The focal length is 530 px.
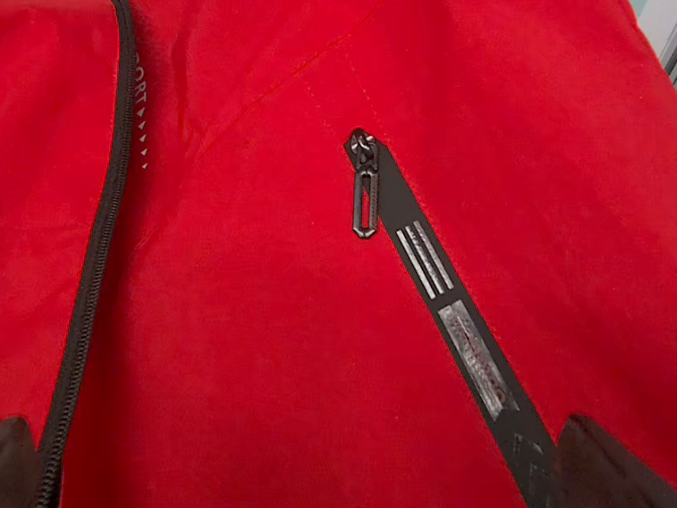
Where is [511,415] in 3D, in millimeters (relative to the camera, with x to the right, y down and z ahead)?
(55, 47, 190)

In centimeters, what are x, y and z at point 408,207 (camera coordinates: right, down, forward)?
(2.6, -1.8, 20.5)

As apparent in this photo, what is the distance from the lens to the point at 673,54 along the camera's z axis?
1.526 ft

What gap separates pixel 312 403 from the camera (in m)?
0.19

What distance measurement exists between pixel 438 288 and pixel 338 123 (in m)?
0.07

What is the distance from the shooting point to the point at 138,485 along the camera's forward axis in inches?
7.21

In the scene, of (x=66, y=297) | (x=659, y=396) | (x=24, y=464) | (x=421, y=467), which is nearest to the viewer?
(x=24, y=464)

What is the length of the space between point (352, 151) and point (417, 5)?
0.06 m

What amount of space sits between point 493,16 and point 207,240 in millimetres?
132

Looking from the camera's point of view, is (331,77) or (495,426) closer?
(495,426)

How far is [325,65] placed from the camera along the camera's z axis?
0.22 m

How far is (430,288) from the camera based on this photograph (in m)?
0.20

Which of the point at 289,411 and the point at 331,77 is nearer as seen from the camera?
the point at 289,411

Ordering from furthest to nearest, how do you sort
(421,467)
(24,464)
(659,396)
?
(421,467) → (659,396) → (24,464)

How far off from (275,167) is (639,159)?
0.13 m

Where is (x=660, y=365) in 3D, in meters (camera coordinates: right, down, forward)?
(0.088, 0.027, 0.162)

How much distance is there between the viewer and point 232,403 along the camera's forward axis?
0.19 metres

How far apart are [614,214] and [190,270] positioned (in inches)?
5.84

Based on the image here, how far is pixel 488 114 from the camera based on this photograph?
0.581 ft

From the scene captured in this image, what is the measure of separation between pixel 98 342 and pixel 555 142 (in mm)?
175

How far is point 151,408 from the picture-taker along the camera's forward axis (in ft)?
0.63

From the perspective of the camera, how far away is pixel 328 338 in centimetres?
20.0

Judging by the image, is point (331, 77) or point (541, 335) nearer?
point (541, 335)
